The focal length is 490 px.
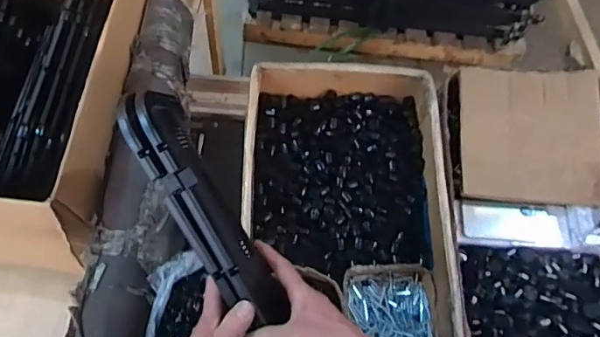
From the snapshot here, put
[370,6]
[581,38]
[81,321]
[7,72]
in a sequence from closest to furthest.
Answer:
[81,321]
[7,72]
[581,38]
[370,6]

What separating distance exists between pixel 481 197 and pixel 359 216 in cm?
22.2

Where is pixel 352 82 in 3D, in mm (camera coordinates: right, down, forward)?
(104, -175, 1003)

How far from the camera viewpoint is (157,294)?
2.481 ft

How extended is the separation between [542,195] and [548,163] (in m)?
0.070

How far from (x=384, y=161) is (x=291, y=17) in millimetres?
1115

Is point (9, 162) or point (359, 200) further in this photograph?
point (359, 200)

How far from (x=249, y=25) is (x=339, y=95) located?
1.048 m

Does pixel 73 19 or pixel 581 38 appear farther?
pixel 581 38

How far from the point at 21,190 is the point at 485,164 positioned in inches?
32.08

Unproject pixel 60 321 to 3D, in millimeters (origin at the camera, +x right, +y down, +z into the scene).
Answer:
(-441, 283, 880)

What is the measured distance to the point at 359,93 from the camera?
1.017m

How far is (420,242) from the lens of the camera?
0.934 meters

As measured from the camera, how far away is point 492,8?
1913 mm

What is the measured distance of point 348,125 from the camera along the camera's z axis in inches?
39.48

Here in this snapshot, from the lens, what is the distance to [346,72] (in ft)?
3.231

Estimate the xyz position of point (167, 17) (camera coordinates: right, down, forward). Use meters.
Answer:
(-0.266, -0.305, 0.961)

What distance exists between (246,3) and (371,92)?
1065 millimetres

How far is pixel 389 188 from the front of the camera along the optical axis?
0.946 m

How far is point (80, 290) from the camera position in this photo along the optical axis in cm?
73.5

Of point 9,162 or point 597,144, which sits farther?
point 597,144

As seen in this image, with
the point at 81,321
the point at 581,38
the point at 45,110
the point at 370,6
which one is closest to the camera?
the point at 81,321

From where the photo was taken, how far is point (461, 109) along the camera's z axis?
98.0cm
